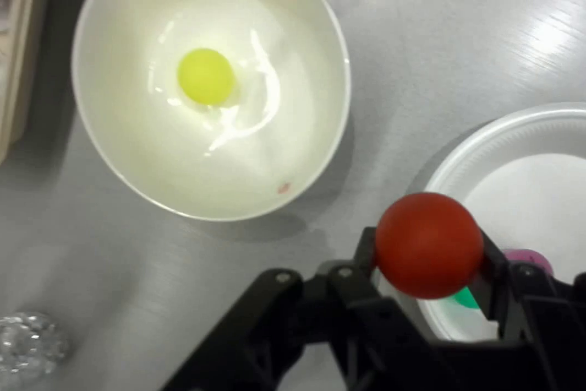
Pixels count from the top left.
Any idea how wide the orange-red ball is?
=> 3.8 cm
